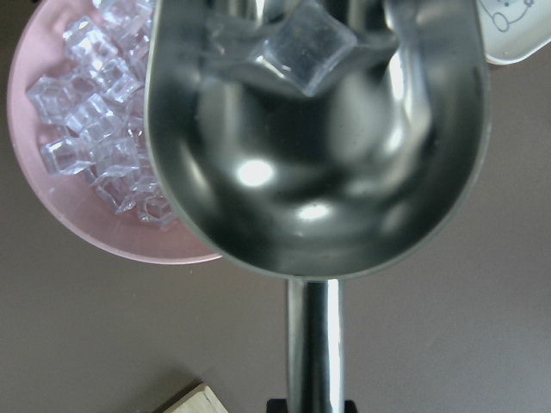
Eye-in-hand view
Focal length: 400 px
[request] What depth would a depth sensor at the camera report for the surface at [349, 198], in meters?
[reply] about 0.122 meters
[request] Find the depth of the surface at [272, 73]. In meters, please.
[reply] about 0.123 meters
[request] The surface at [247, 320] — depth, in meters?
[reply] about 0.332 meters
